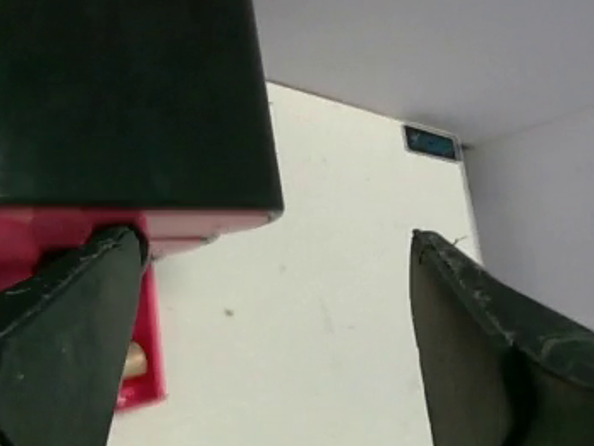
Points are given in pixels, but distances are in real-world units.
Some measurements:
Q: How far are the point at (523, 168) and the point at (114, 217) from each other? Roughly is fine.
A: About 67 cm
Q: From this vantage point, how far off is the point at (270, 304)? Roughly is fine.
A: About 57 cm
Q: camera to the point at (114, 217) distance pls
Roughly is fine.
A: About 30 cm
Q: Can you tell how far the point at (523, 168) is from the camera? Roughly is fine.
A: About 85 cm
Q: Determine the additional camera distance of the point at (355, 197) over the point at (84, 348). Roughly is fine.
A: About 57 cm
Q: is the point at (148, 199) closer than 20 cm to the camera
Return a boolean.
A: False
